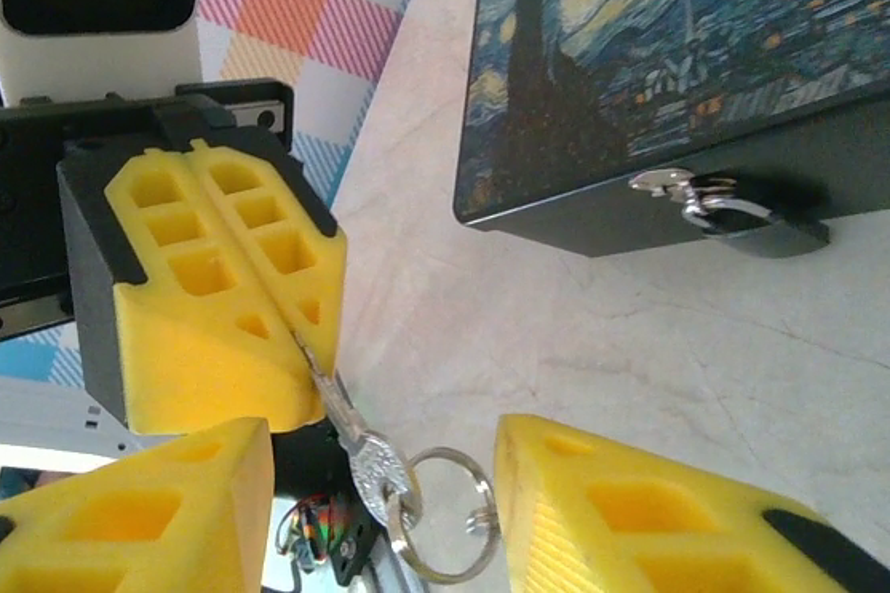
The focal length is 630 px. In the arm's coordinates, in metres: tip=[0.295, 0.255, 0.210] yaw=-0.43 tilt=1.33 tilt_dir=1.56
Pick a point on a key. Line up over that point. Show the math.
Key: at (341, 416)
Spot straight below the gripper: (415, 453)
Gap right in the image: about -0.015 m
Gap up in the image: about 0.009 m
Image right, in the arm's axes = (cos(yaw), sin(yaw)) = (cos(-0.43), sin(-0.43)) = (0.909, -0.417)
Image up, in the arm's axes = (-sin(yaw), cos(yaw)) = (0.417, 0.909)
Move = gap right * image right + gap up * image up = -0.015 * (0.909, -0.417) + 0.009 * (0.417, 0.909) = (-0.010, 0.014) m
Target = tip + move = (0.295, 0.255) + (-0.010, 0.014) = (0.285, 0.269) m
Length of the move = sqrt((-0.010)^2 + 0.014^2) = 0.017 m
Already lined up (within 0.02 m)? 0.017 < 0.02, so yes
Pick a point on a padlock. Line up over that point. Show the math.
Padlock: at (732, 216)
Spot straight below the gripper: (415, 453)
Gap right in the image: about -0.014 m (as if seen from straight overhead; perspective puts the point's pixel right of the landing spot)
Gap up in the image: about 0.106 m
Image right, in the arm's axes = (cos(yaw), sin(yaw)) = (cos(-0.43), sin(-0.43)) = (0.909, -0.417)
Image up, in the arm's axes = (-sin(yaw), cos(yaw)) = (0.417, 0.909)
Move = gap right * image right + gap up * image up = -0.014 * (0.909, -0.417) + 0.106 * (0.417, 0.909) = (0.031, 0.102) m
Target = tip + move = (0.295, 0.255) + (0.031, 0.102) = (0.326, 0.357) m
Length of the move = sqrt(0.031^2 + 0.102^2) = 0.107 m
Already lined up (within 0.02 m)? 0.107 >= 0.02, so no
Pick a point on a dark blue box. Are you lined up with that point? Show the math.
Dark blue box: at (635, 2)
Spot straight below the gripper: (415, 453)
Gap right in the image: about 0.006 m
Gap up in the image: about 0.177 m
Image right, in the arm's axes = (cos(yaw), sin(yaw)) = (cos(-0.43), sin(-0.43)) = (0.909, -0.417)
Image up, in the arm's axes = (-sin(yaw), cos(yaw)) = (0.417, 0.909)
Move = gap right * image right + gap up * image up = 0.006 * (0.909, -0.417) + 0.177 * (0.417, 0.909) = (0.079, 0.158) m
Target = tip + move = (0.295, 0.255) + (0.079, 0.158) = (0.374, 0.413) m
Length of the move = sqrt(0.079^2 + 0.158^2) = 0.177 m
Lined up (within 0.02 m)? 0.177 >= 0.02, so no
